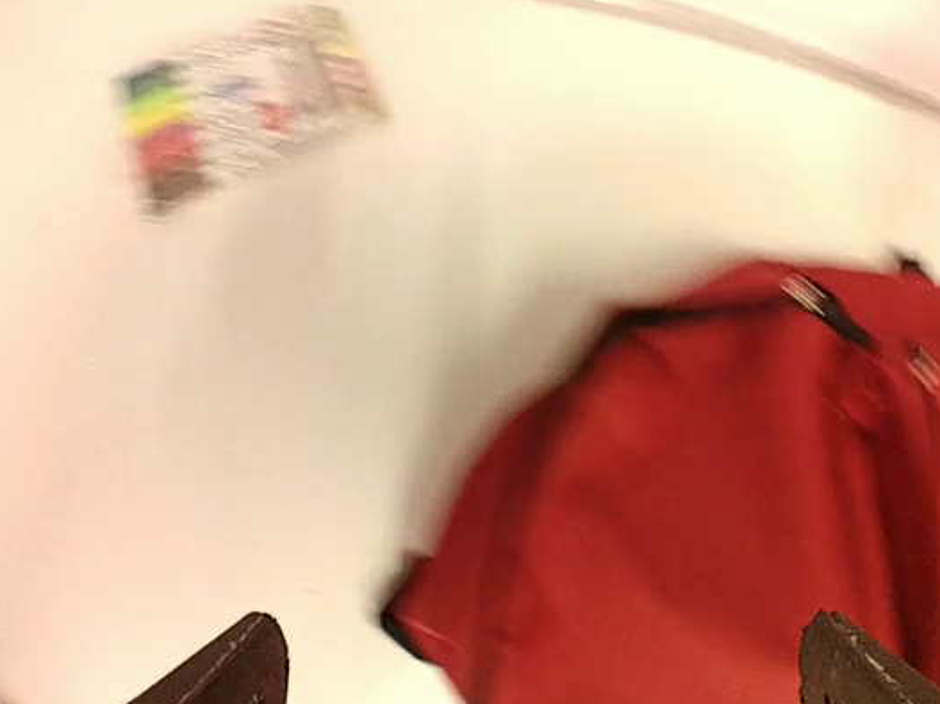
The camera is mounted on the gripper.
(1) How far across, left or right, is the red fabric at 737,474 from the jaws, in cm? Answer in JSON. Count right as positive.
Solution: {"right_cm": 8.0}
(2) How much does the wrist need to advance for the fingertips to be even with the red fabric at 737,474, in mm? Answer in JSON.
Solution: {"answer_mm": 140}
